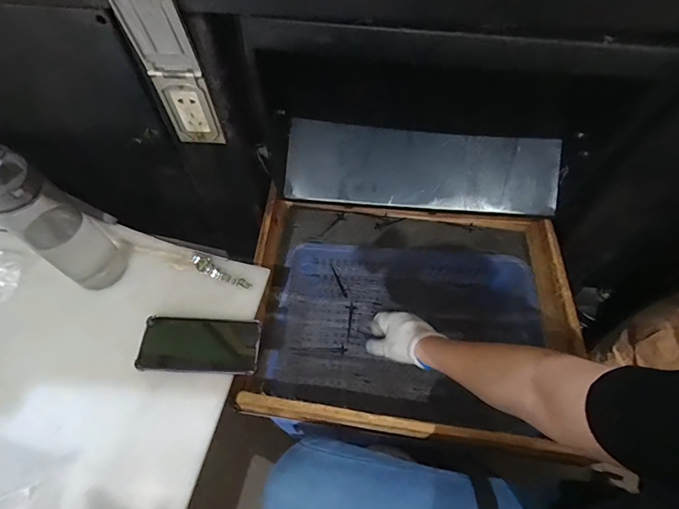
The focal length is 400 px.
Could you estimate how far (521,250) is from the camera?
778 mm

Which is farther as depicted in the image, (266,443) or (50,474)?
(266,443)

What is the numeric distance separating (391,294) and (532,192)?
316 millimetres

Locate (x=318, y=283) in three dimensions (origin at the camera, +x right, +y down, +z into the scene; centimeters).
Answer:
(-4.1, 5.5, 76.3)

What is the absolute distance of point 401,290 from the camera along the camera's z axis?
2.625 feet

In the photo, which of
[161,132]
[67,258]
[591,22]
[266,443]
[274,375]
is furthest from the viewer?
[266,443]

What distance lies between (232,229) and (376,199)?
0.280m

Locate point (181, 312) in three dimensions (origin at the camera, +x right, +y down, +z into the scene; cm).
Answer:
(-22.4, 8.3, 57.0)

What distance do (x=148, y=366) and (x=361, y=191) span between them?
1.464ft

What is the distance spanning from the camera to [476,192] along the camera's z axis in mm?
729

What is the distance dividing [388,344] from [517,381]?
0.779 feet

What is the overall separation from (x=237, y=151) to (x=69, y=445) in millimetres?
444

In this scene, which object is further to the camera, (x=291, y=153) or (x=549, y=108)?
(x=291, y=153)

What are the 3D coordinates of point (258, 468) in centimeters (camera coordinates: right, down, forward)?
(-16.6, 43.8, 82.0)

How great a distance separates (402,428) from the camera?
56.5 centimetres

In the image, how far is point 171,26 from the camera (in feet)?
1.469

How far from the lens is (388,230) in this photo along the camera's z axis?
822 millimetres

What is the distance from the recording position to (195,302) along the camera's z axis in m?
0.578

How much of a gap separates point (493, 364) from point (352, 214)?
46.0 centimetres

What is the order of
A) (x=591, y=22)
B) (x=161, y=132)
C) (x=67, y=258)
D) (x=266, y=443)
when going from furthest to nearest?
(x=266, y=443) → (x=161, y=132) → (x=67, y=258) → (x=591, y=22)

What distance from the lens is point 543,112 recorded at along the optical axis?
23.51 inches

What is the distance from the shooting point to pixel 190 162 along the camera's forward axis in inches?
25.49

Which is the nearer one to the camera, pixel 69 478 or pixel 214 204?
pixel 69 478
